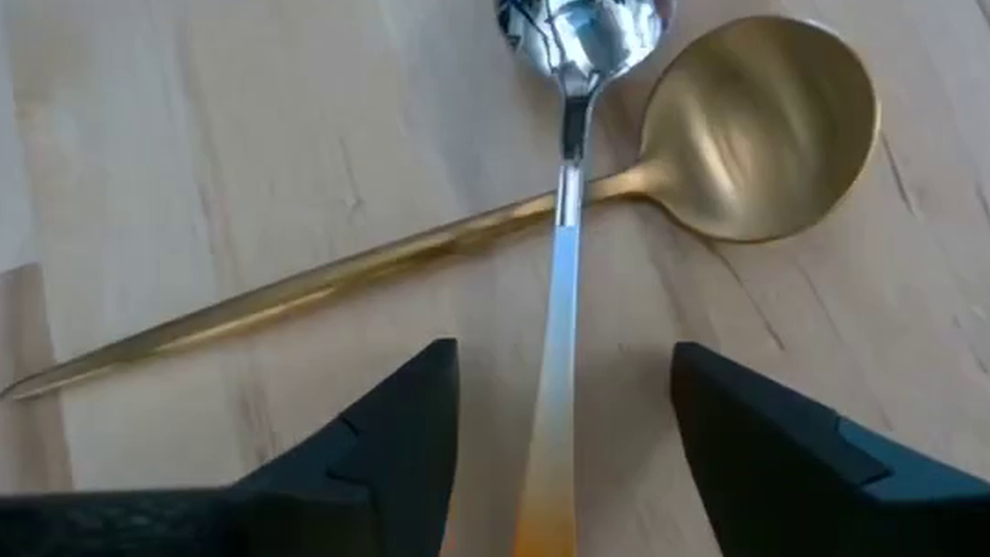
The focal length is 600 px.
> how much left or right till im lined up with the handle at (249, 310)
Maybe 6.6 cm to the left.
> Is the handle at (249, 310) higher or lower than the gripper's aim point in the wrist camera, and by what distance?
Estimate: 0.5 cm up.
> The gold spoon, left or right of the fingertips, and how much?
Around 2.9 cm to the right.
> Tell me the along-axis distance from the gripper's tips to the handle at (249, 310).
Estimated 1.2 cm.
